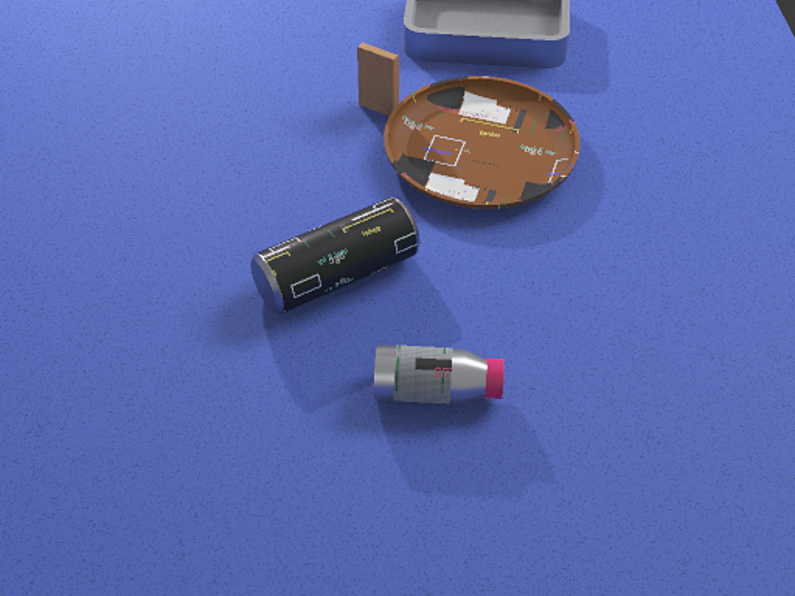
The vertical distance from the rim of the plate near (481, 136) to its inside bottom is 0.6 inches.
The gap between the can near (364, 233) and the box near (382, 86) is 5.9 inches.
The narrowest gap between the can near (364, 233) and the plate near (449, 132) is 1.6 inches.
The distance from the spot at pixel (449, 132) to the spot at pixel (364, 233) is 7.8 inches.
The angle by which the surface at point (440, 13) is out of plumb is 90 deg.
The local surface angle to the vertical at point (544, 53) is 0 deg.
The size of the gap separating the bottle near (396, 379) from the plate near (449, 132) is 6.6 inches.
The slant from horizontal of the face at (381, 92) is 90 deg.
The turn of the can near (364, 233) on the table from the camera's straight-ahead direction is 59 deg.
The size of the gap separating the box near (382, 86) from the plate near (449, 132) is 0.2 inches.
